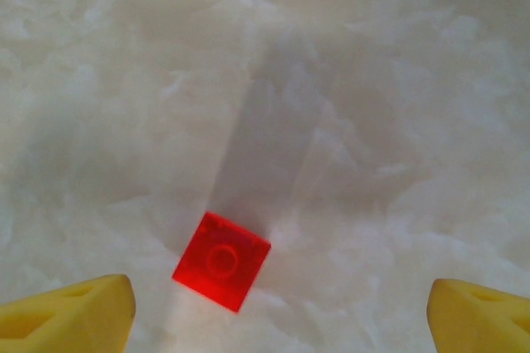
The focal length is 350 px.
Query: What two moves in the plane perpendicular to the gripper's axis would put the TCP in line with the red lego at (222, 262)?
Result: Move the gripper 0.025 metres to the left and 0.028 metres down.
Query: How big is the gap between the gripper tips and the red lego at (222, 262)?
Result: 0.059 metres from the fingertips.
